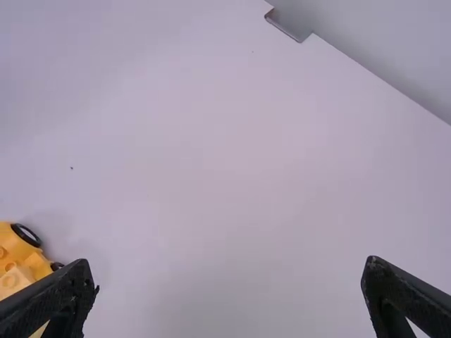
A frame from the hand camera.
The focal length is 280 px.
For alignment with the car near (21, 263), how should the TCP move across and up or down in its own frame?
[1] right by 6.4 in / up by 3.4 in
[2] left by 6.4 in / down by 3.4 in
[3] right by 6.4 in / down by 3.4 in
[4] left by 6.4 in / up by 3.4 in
2
